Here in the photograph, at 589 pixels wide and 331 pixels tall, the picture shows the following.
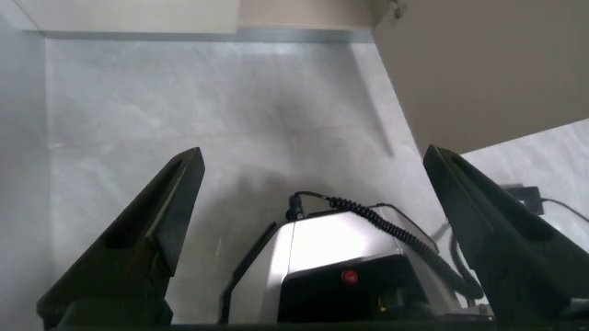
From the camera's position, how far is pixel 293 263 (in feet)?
1.683

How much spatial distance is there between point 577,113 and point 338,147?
51.5 cm

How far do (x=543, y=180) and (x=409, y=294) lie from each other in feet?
2.748

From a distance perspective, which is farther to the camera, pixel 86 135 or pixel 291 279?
pixel 86 135

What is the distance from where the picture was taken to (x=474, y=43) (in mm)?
561

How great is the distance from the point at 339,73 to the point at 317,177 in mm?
338

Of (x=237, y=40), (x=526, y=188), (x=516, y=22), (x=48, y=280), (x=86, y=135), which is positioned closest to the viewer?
(x=516, y=22)

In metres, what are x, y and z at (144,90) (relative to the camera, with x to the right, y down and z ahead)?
(-0.376, -0.208, 0.753)

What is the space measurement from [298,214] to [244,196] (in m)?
0.246

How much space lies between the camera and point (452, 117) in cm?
65.3

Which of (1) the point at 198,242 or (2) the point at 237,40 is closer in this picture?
(1) the point at 198,242

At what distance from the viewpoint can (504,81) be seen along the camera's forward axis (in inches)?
20.76

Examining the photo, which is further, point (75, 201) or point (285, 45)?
point (285, 45)

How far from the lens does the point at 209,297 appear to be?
70.4 cm

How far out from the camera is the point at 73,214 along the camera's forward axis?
65.8 cm

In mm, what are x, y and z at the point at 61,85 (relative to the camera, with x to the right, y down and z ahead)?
(-551, -209, 701)

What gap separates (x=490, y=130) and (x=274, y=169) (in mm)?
497

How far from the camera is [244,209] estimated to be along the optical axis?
0.759 m

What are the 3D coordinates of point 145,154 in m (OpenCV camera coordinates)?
(-0.356, -0.042, 0.723)

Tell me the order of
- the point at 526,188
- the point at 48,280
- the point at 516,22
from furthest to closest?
the point at 526,188 > the point at 48,280 > the point at 516,22

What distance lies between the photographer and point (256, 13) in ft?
2.306

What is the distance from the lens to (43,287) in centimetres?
60.1

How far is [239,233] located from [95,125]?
43.4 centimetres
